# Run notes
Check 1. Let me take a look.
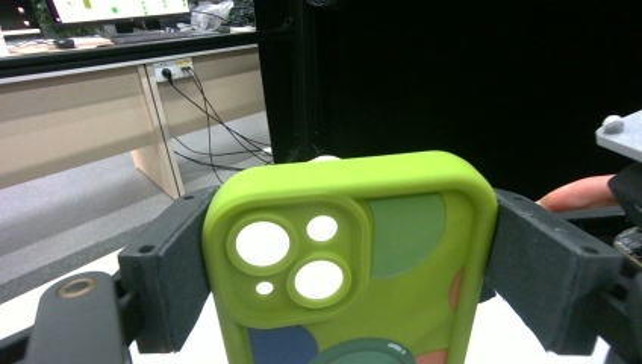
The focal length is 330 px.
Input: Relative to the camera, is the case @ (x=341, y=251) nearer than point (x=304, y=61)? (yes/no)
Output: yes
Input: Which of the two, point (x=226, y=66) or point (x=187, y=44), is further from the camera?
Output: point (x=226, y=66)
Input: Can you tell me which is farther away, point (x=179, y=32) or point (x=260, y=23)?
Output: point (x=179, y=32)
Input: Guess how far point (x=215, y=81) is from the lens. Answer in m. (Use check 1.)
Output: 1.57 m
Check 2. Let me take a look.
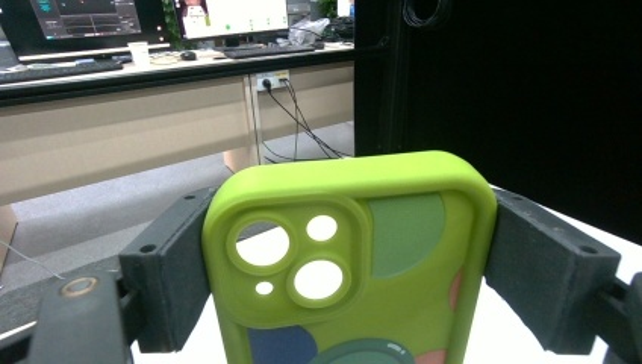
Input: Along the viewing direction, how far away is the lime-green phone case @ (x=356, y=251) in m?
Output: 0.09 m
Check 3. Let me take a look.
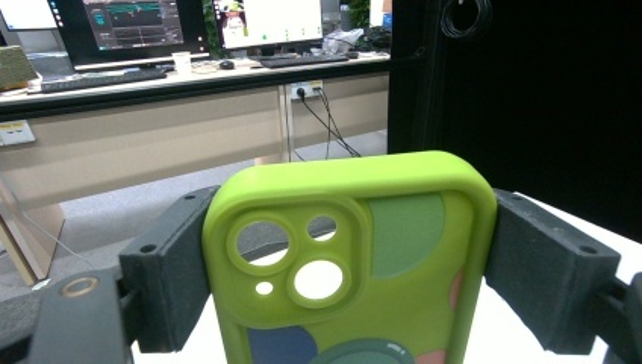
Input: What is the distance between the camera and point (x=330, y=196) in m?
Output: 0.08 m
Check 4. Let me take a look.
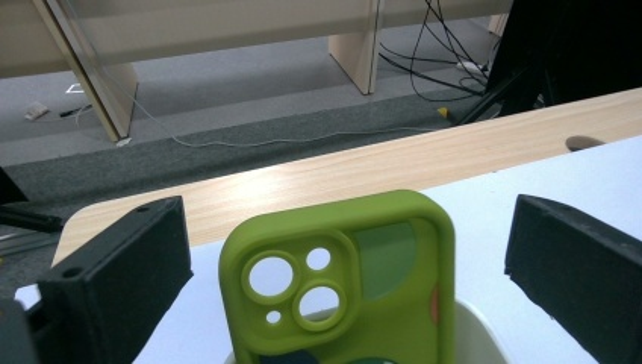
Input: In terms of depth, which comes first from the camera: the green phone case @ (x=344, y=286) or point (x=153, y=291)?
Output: point (x=153, y=291)
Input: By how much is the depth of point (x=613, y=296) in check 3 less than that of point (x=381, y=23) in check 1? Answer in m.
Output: 1.01 m
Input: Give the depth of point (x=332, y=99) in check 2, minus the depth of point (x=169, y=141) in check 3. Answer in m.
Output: 0.37 m
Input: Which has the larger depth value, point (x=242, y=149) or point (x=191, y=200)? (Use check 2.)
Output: point (x=242, y=149)
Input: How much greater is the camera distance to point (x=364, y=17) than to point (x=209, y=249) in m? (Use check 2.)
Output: 1.15 m
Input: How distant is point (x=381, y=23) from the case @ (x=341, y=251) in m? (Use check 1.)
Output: 1.15 m
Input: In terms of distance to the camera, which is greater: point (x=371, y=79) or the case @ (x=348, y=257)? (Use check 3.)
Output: point (x=371, y=79)
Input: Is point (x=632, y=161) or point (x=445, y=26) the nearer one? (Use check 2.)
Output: point (x=632, y=161)
